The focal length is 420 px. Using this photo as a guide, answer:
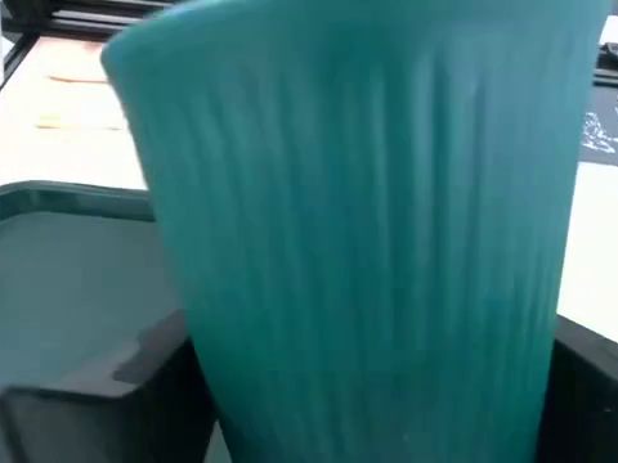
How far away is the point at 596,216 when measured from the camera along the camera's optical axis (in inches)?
15.15

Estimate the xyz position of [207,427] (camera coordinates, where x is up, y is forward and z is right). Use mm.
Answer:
(-37, 79, -19)

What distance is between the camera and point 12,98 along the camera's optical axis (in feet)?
1.391

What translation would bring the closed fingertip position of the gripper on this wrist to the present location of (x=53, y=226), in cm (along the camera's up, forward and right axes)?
(2.3, 23.6, -22.2)

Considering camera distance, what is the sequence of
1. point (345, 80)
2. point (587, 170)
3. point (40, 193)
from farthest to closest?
point (587, 170) → point (40, 193) → point (345, 80)

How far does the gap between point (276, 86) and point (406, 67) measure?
0.015 meters

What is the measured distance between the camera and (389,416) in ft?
0.207

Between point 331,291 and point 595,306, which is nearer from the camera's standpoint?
point 331,291

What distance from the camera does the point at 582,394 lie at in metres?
0.063

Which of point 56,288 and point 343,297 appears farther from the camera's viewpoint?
point 56,288

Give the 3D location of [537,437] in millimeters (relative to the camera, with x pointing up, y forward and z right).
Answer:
(-36, 72, 40)

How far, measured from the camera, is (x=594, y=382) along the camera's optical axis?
6.2cm

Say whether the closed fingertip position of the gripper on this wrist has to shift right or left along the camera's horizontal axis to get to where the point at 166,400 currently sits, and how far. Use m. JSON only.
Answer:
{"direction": "left", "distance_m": 0.032}

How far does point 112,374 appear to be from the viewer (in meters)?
0.062

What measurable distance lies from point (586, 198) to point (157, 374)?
44.4 centimetres

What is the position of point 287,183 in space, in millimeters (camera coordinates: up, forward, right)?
(6, 53, -3)

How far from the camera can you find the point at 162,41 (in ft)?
0.167

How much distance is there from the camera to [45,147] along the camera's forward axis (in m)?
0.385

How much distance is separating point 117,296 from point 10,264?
3.65 inches

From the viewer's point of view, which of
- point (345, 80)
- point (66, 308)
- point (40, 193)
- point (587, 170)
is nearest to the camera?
point (345, 80)

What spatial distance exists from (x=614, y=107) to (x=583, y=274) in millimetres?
218

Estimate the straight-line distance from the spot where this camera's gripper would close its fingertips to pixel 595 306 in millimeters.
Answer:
317

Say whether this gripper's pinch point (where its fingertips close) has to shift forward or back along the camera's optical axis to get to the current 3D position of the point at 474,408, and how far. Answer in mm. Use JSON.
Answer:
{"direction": "back", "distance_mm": 45}

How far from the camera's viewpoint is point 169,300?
0.320 metres

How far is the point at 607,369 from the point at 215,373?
6.2cm

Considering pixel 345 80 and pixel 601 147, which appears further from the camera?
pixel 601 147

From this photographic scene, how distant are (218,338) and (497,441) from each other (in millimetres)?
49
